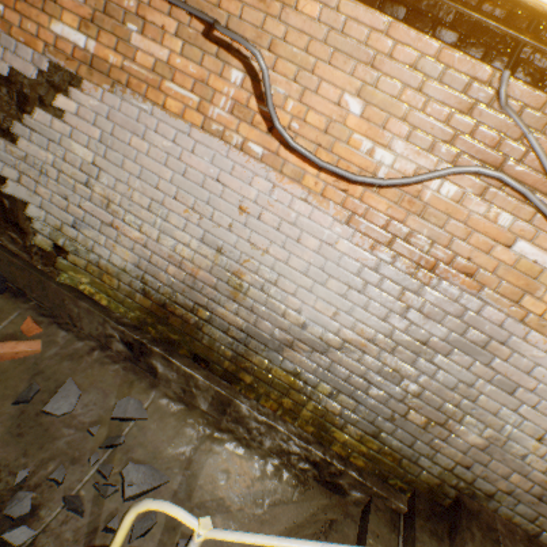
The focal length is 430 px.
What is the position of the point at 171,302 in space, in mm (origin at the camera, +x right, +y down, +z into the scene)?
(-765, 195, 3449)

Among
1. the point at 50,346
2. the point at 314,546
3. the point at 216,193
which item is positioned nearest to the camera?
the point at 314,546

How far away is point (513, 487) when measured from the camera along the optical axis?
3012mm

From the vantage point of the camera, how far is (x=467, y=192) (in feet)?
8.06

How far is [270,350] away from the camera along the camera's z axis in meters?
3.30

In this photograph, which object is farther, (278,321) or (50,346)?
(50,346)

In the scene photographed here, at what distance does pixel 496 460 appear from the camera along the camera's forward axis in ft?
9.81

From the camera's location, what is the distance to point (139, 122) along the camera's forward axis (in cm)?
306

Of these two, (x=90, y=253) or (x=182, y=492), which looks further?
(x=90, y=253)

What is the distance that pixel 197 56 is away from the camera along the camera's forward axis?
2.73m

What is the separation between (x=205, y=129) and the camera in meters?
2.90

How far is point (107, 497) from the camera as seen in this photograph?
119 inches

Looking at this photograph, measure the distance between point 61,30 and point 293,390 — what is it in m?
3.06

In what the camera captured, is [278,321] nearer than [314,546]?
No

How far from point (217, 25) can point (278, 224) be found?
128 cm

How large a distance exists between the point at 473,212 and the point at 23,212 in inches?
134

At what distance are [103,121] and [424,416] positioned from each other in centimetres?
308

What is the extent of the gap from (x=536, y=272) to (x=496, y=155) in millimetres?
752

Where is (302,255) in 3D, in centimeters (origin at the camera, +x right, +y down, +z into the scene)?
(20, -14, 298)

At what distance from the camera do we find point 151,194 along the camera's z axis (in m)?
3.21

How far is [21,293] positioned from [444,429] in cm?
341

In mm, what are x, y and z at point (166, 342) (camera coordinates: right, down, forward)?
(-827, 518, 3587)

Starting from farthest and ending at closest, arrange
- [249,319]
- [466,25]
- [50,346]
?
[50,346]
[249,319]
[466,25]
